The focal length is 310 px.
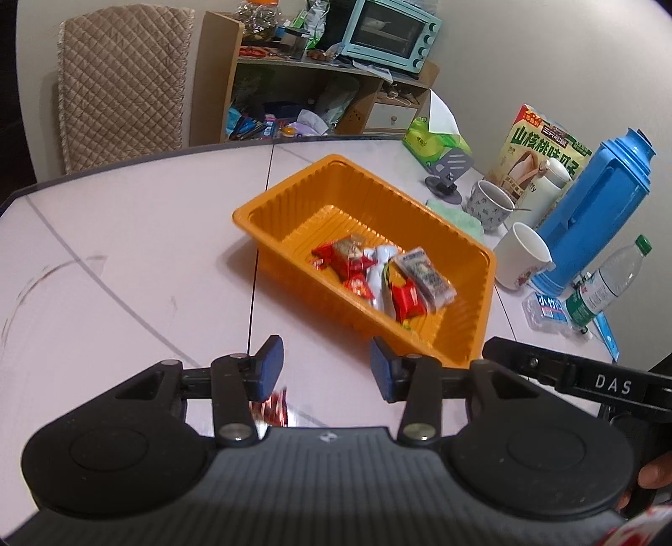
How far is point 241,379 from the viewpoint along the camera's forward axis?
8.5cm

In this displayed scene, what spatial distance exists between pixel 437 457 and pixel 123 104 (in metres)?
1.09

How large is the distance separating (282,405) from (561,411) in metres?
0.22

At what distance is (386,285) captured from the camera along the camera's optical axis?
340mm

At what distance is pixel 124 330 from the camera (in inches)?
9.78

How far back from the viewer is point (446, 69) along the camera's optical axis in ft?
3.59

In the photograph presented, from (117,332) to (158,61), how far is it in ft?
2.90

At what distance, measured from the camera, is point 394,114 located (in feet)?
4.01

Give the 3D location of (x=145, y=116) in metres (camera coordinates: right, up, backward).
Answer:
(-0.592, 0.483, -0.806)

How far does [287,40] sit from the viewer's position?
31.50 inches

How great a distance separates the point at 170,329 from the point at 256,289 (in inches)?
4.01

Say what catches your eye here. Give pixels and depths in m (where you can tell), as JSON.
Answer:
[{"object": "orange tray", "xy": [483, 303], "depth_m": 0.320}, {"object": "water bottle", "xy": [609, 282]}, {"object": "blue thermos", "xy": [597, 210]}, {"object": "red wrapper", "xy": [275, 410], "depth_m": 0.236}]

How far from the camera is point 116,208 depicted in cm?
33.5

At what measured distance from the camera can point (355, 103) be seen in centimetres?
116.5

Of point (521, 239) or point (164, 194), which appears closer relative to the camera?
point (164, 194)

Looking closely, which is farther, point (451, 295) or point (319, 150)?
point (319, 150)

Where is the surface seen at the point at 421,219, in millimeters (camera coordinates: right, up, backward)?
(127, 62, -409)

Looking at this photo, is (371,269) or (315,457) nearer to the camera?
(315,457)
